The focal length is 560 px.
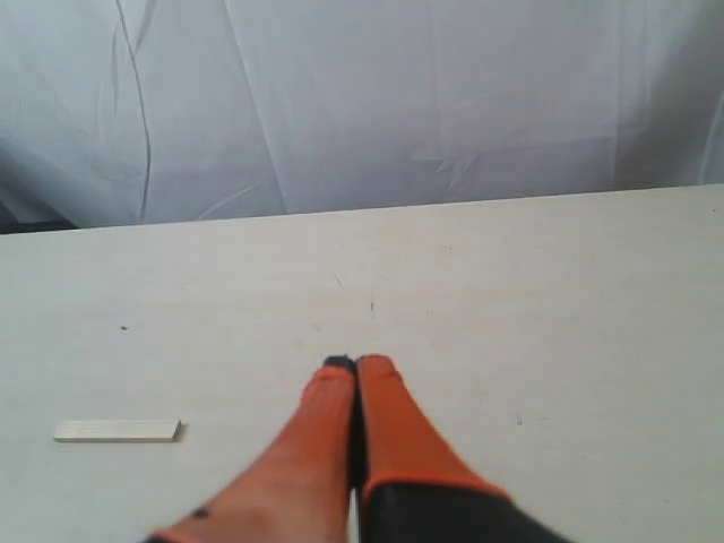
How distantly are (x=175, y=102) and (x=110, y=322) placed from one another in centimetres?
32.2

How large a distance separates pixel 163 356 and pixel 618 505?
0.41 m

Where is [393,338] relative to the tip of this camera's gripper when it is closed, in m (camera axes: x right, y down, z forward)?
(0.031, 0.053, 0.402)

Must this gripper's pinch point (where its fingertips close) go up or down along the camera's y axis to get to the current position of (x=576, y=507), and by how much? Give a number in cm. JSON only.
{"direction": "down", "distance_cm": 14.2}

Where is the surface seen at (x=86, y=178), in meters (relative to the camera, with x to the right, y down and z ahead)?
(-0.426, -0.109, 0.873)

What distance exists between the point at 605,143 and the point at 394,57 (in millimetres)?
295

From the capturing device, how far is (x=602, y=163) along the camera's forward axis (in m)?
0.74

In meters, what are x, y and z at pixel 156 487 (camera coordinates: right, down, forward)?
(-0.158, 0.184, 0.435)

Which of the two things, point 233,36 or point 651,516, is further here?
point 233,36

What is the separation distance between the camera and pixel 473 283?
1.861 ft

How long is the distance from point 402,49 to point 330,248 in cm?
25.8

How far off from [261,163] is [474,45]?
13.08 inches

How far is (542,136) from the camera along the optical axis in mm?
728

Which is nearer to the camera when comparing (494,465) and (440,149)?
(494,465)

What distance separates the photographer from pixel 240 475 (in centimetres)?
43.4

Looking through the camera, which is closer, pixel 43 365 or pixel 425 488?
pixel 425 488

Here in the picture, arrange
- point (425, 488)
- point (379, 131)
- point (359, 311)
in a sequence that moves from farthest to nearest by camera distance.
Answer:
point (379, 131) > point (359, 311) > point (425, 488)

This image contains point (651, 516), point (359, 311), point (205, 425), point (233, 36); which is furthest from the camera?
point (233, 36)

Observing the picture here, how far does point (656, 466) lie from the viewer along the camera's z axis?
39.3 cm

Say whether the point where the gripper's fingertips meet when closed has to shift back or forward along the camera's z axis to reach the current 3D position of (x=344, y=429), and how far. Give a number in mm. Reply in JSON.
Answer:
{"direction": "back", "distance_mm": 34}

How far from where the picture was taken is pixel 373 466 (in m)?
0.08

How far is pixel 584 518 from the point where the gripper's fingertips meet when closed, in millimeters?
327

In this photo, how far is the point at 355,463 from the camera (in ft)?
0.33

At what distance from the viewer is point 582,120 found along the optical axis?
70.8 cm

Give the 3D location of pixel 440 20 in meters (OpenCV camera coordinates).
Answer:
(0.093, -0.265, 0.654)

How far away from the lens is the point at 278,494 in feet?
0.22

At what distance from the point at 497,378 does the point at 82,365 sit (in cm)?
39.7
